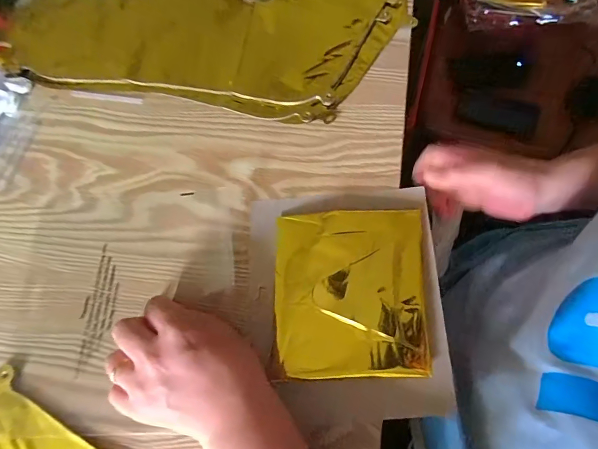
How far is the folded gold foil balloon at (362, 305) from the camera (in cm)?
30.5
